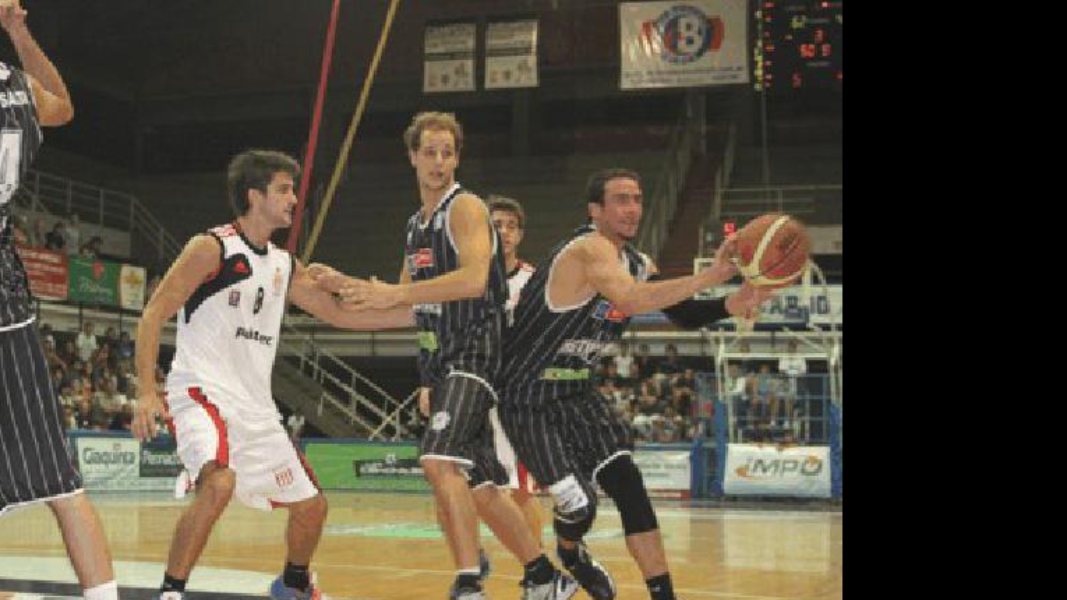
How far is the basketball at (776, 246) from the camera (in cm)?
594.5
